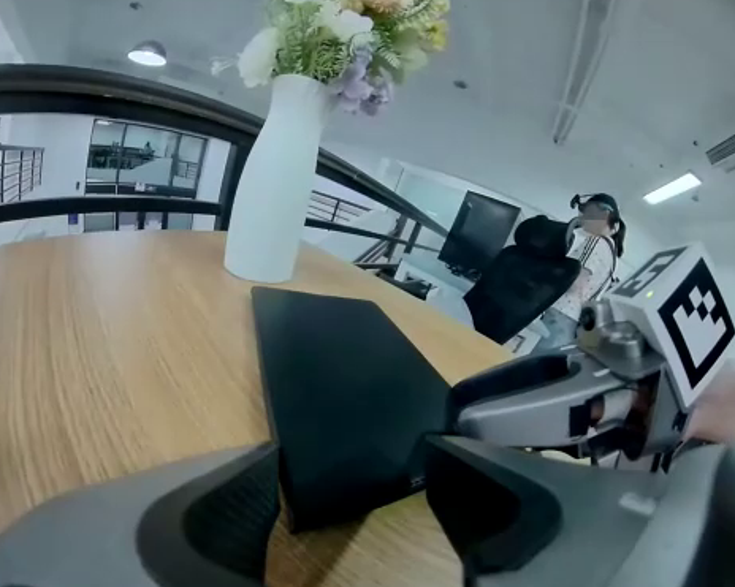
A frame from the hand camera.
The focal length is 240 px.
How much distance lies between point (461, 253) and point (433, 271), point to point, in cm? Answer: Roughly 27.3 centimetres.
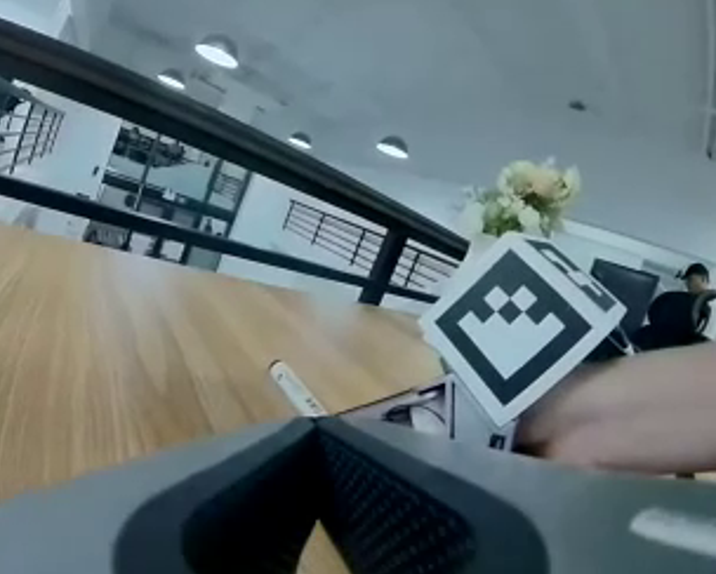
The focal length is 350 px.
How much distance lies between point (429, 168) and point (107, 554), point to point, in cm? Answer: Roughly 637.7 centimetres.
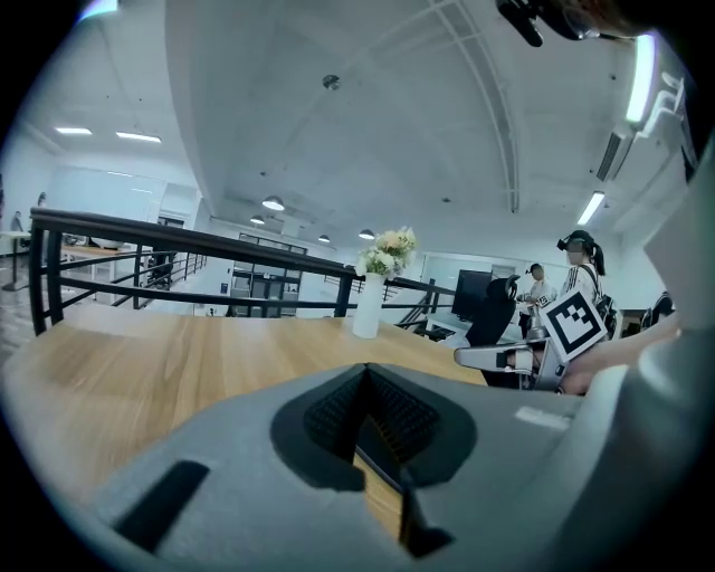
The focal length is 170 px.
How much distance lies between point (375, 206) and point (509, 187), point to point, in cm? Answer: Roughly 363.7 centimetres.
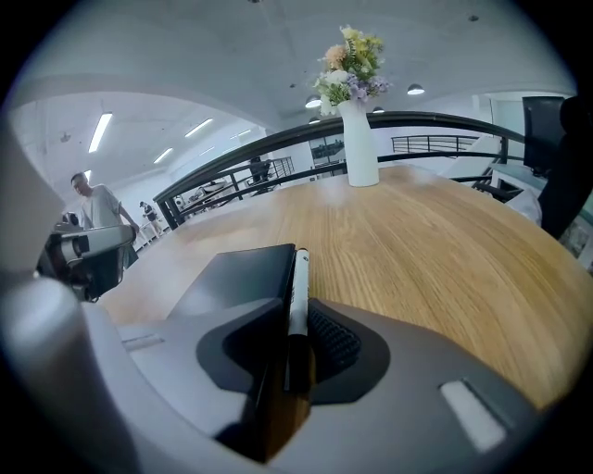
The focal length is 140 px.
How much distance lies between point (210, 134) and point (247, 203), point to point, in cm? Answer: Roughly 539.6 centimetres.
